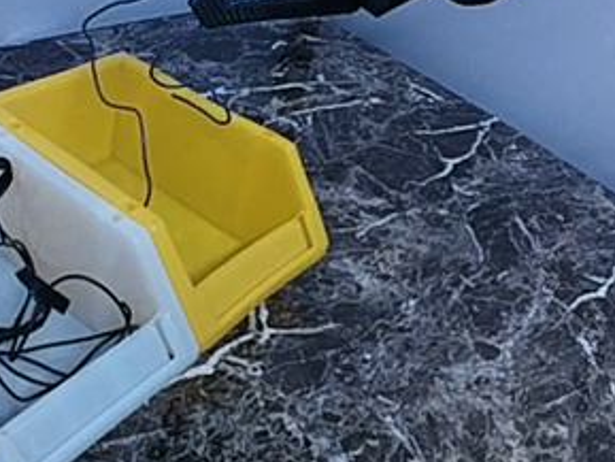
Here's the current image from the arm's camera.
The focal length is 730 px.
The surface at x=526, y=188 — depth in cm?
60.3
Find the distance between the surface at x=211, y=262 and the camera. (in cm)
43.6
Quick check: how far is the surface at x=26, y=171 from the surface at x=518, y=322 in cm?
31.2
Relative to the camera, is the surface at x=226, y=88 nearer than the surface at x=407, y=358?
No
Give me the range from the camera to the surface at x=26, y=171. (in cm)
34.6
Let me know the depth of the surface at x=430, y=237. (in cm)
51.2
